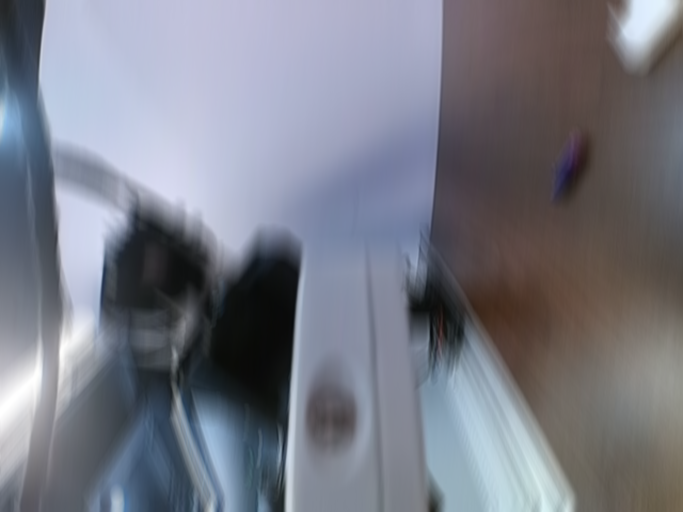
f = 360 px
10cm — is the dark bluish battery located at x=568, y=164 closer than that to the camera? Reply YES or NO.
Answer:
NO.
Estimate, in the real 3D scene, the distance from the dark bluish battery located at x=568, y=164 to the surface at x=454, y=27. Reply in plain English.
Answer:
Looks like 39.4cm.
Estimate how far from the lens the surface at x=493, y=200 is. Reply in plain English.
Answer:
It's roughly 37.6cm from the lens.
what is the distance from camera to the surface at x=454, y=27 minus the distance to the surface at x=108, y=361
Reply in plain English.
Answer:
My estimate is -22.7cm.
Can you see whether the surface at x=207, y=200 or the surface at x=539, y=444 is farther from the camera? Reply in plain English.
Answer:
The surface at x=207, y=200 is further away.
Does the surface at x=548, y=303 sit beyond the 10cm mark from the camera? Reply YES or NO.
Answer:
YES.
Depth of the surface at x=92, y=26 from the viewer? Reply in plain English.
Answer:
57.7cm from the camera.
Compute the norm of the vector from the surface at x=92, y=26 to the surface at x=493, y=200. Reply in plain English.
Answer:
My estimate is 90.8cm.
